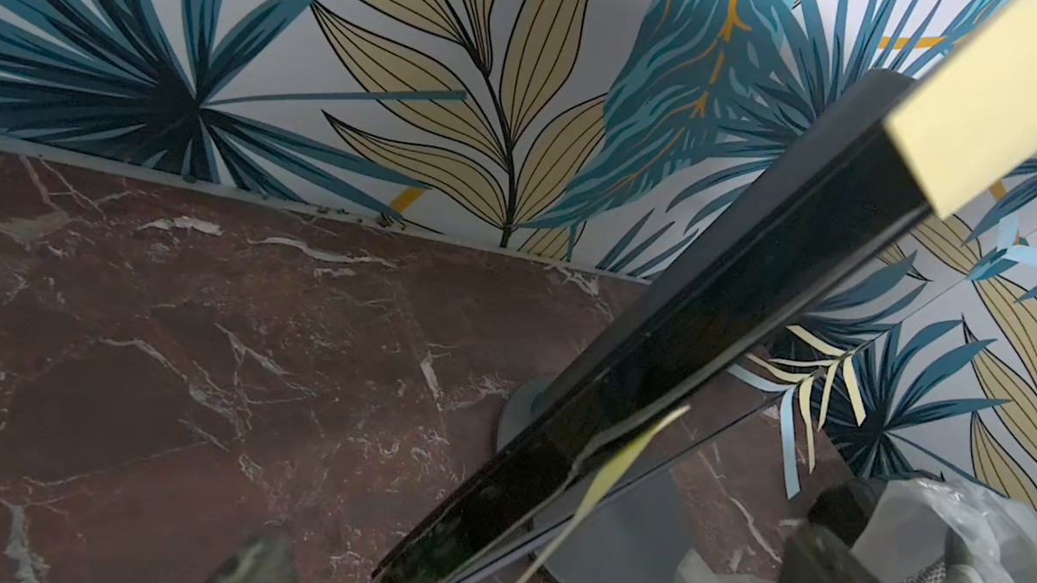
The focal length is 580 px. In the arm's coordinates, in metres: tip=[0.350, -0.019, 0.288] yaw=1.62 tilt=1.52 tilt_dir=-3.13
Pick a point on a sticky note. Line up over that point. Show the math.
Sticky note: pixel (1020, 75)
Where the gripper would land: below the picture
Error right in the picture ≈ 0.015 m
Error up in the picture ≈ 0.018 m
Picture right, in the arm's axes = (cos(yaw), sin(yaw)) = (cos(1.62), sin(1.62)) = (-0.049, 0.999)
Picture up, in the arm's axes = (-sin(yaw), cos(yaw)) = (-0.999, -0.049)
Move = error right * picture right + error up * picture up = 0.015 * (-0.049, 0.999) + 0.018 * (-0.999, -0.049) = (-0.019, 0.014) m
New position = tip + move = (0.350, -0.019) + (-0.019, 0.014) = (0.331, -0.005) m
Distance to move = sqrt((-0.019)^2 + 0.014^2) = 0.024 m
Lined up already (within 0.02 m)? 0.024 >= 0.02, so no
